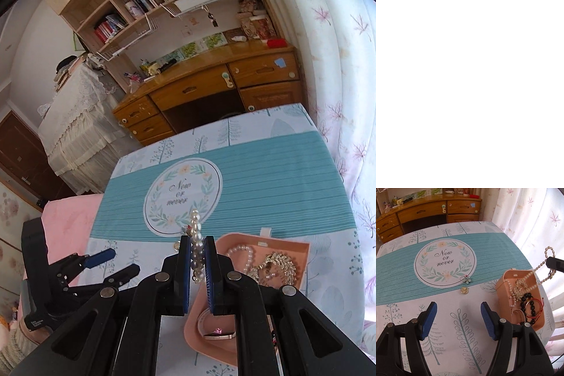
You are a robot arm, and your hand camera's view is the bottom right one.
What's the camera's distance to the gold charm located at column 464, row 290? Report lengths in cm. The depth is 23 cm.
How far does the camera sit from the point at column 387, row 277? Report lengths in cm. About 20 cm from the camera.
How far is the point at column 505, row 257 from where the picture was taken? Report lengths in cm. Depth: 31 cm.
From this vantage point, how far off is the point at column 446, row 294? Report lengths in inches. Estimated at 9 in.
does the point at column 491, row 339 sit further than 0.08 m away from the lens Yes
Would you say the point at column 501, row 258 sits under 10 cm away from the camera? No
